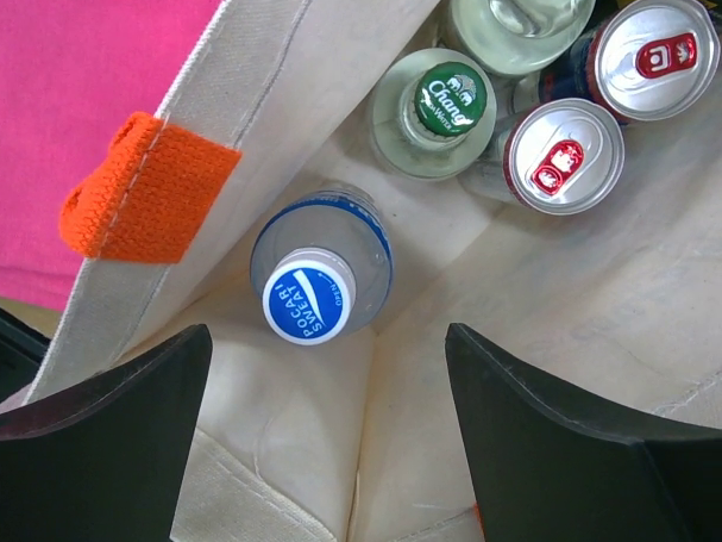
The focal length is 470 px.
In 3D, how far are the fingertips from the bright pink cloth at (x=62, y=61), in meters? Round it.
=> About 0.30 meters from the bright pink cloth at (x=62, y=61).
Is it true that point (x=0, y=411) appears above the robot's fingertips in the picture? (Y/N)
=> N.
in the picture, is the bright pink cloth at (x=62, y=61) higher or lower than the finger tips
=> In the picture, the bright pink cloth at (x=62, y=61) appears higher than the finger tips.
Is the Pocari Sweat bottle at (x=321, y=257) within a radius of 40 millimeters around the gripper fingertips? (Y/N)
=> Y
